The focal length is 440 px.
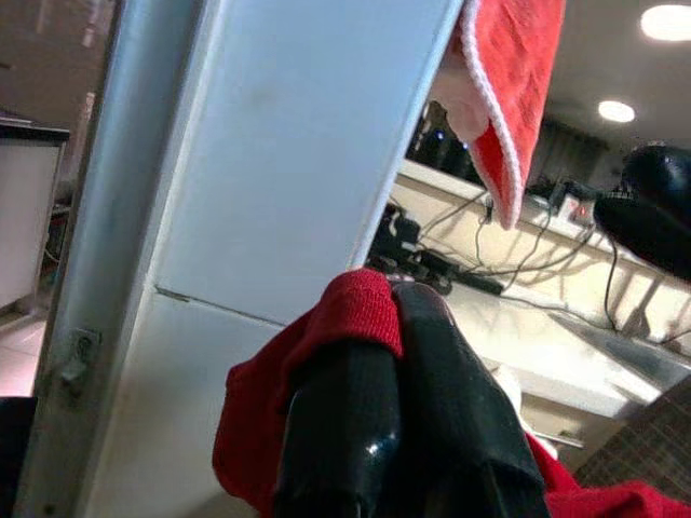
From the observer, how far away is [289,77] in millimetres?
258

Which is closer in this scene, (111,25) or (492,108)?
(111,25)

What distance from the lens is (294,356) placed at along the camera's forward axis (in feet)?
0.210

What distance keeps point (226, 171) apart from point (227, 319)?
0.097m

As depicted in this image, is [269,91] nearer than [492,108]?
Yes

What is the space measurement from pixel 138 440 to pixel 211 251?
0.146 metres

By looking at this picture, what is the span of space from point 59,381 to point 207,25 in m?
0.242

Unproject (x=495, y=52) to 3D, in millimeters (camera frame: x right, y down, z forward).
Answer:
(111, -157, 333)

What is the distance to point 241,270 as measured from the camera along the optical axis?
28.3 cm

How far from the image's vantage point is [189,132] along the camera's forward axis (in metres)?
0.252

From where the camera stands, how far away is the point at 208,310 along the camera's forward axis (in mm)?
286

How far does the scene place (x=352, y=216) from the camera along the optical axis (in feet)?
0.934

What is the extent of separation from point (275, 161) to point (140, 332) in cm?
13.8

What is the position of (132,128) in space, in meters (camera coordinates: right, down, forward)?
(-0.122, -0.073, 0.245)

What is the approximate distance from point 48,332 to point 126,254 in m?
0.088

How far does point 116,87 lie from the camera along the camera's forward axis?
0.239m

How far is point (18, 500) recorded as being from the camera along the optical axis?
0.347m

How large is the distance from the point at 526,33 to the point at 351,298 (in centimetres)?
36.7

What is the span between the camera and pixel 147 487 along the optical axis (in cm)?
31.8

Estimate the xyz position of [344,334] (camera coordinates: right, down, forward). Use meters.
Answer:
(-0.001, 0.011, 0.062)

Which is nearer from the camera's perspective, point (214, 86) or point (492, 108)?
point (214, 86)
